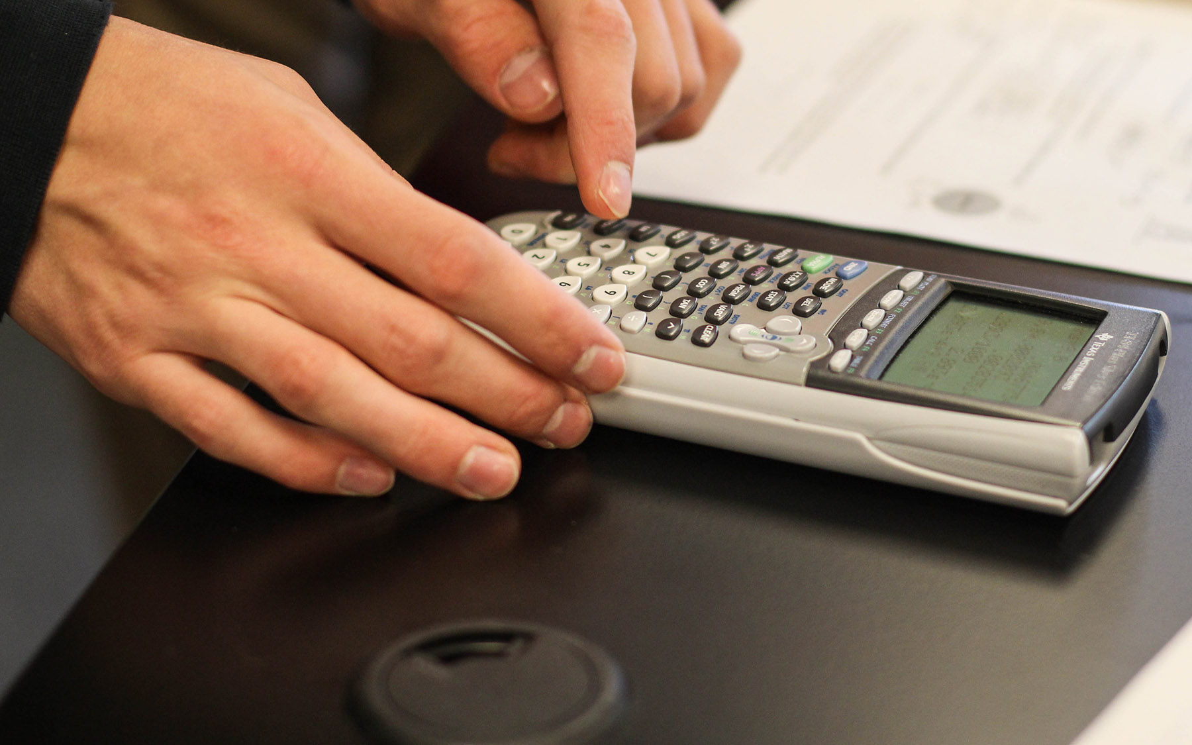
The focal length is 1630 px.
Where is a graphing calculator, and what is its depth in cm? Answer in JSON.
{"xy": [856, 359], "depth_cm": 41.2}
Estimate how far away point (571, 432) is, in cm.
42.4
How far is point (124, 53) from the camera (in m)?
0.421
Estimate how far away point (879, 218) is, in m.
0.545
